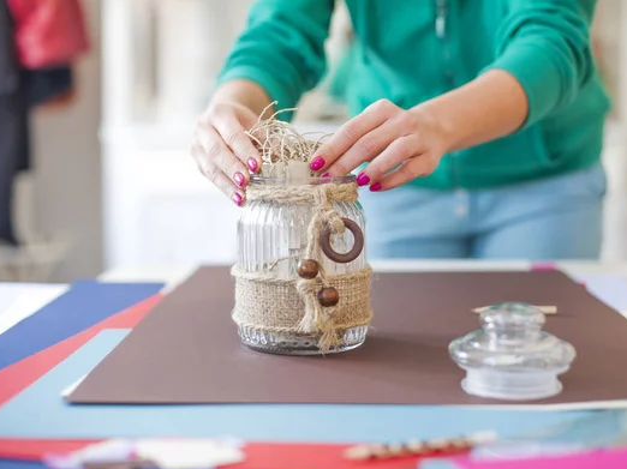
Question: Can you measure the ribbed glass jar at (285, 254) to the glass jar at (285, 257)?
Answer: 7mm.

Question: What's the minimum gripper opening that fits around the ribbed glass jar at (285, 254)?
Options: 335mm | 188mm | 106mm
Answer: 106mm

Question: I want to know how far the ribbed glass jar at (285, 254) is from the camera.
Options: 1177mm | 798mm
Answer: 1177mm

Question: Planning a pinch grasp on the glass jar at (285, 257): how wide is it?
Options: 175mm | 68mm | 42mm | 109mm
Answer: 109mm

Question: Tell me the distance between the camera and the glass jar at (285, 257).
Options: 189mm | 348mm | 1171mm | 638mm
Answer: 1171mm

